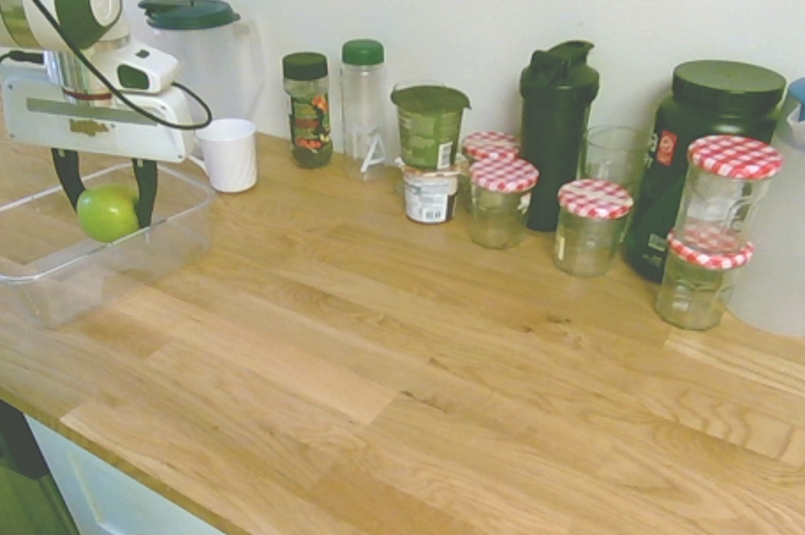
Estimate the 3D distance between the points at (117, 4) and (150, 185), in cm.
20.7
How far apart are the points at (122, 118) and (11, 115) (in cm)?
12.3
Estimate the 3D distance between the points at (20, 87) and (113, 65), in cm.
12.0
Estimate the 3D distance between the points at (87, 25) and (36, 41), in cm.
4.6
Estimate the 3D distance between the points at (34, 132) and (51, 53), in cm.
10.9
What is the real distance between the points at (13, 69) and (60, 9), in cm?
20.4
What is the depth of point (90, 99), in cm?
71.6
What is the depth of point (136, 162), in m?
0.774
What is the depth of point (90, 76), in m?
0.691
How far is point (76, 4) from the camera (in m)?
0.578
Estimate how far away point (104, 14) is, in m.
0.616
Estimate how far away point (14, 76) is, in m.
0.722
